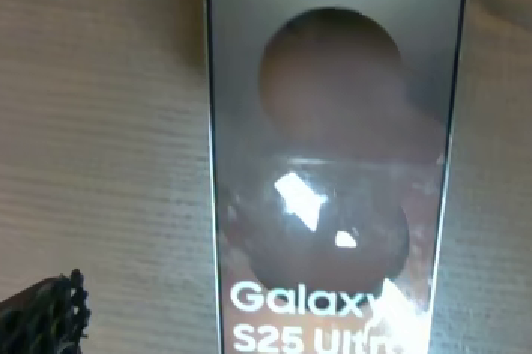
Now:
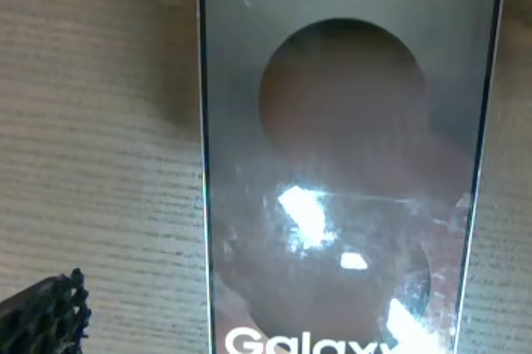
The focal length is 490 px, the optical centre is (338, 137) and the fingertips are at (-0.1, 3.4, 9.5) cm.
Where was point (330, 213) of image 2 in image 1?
[321, 179]
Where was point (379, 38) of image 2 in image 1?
[363, 24]
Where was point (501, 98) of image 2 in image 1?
[468, 76]
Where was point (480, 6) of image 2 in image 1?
out of view
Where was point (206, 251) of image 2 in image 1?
[213, 213]
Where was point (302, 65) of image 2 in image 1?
[298, 48]
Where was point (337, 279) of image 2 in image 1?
[328, 238]
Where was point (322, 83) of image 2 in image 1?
[314, 64]
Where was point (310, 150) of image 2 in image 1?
[305, 124]
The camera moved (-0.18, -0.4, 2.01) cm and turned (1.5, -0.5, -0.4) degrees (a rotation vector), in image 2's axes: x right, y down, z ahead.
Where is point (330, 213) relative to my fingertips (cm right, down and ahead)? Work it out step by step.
In image 1: (321, 179)
Lens distortion: small
Without the rotation = (321, 179) rotated by (-1.5, 0.5, 0.4) degrees = (325, 192)
Shift in y = 192 - 213 = -21 px
Pixels from centre = 192 - 137 = 55 px
Depth = (focal length * move down - pixels from centre * move ahead) / shift = (490 * (-0.4) - 55 * 2.01) / (-21) = (-196 - 110.55) / (-21) = -306.55 / (-21) = 14.6 cm
Right of the camera = (x - centre x) * depth / focal length = (330 - 338) * 14.6 / 490 = -0.2 cm
Down from the camera = (y - centre y) * depth / focal length = (213 - 137) * 14.6 / 490 = 2.3 cm
From the fingertips = (right, down, depth) - fingertips = (-0.2, 2.3, 14.6) - (-0.1, 3.4, 9.5) = (-0.1, -1.1, 5.1) cm
Between the fingers? no
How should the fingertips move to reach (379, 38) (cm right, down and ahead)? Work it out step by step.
In image 1: (363, 24)
Lens distortion: small
Without the rotation = (363, 24) rotated by (-1.5, 0.5, 0.4) degrees = (368, 38)
Shift in x = 368 - 379 = -11 px
Pixels from centre = 368 - 338 = 30 px
Depth = (focal length * move right - pixels from centre * move ahead) / shift = (490 * (-0.18) - 30 * 2.01) / (-11) = (-88.2 - 60.3) / (-11) = -148.5 / (-11) = 13.5 cm
Right of the camera = (x - centre x) * depth / focal length = (379 - 338) * 13.5 / 490 = 1.1 cm
Down from the camera = (y - centre y) * depth / focal length = (38 - 137) * 13.5 / 490 = -2.7 cm
From the fingertips = (right, down, depth) - fingertips = (1.1, -2.7, 13.5) - (-0.1, 3.4, 9.5) = (1.2, -6.1, 4.0) cm
Between the fingers? no
